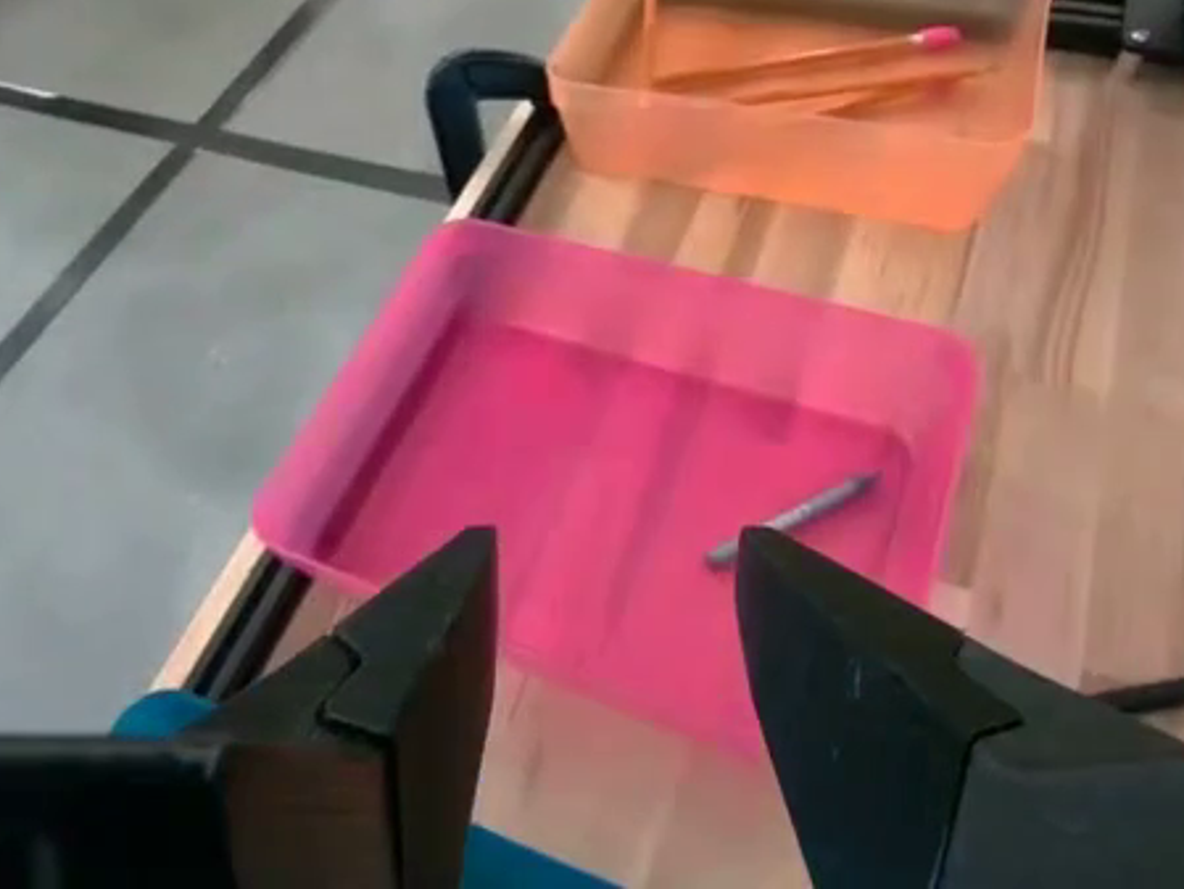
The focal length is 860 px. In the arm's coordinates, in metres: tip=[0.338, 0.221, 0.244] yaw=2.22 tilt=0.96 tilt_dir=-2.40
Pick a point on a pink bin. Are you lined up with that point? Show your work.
Pink bin: pixel (497, 468)
Going straight down, the gripper lands at: (681, 862)
Gap right in the image ≈ -0.075 m
Gap up in the image ≈ 0.176 m
Image right, in the arm's axes = (cos(yaw), sin(yaw)) = (cos(2.22), sin(2.22)) = (-0.605, 0.797)
Image up, in the arm's axes = (-sin(yaw), cos(yaw)) = (-0.797, -0.605)
Move = gap right × image right + gap up × image up = -0.075 × (-0.605, 0.797) + 0.176 × (-0.797, -0.605) = (-0.095, -0.166) m
Target = tip + move = (0.338, 0.221) + (-0.095, -0.166) = (0.243, 0.055) m
Length of the move = √((-0.095)² + (-0.166)²) = 0.191 m
Lined up (within 0.02 m)? 0.191 ≥ 0.02, so no
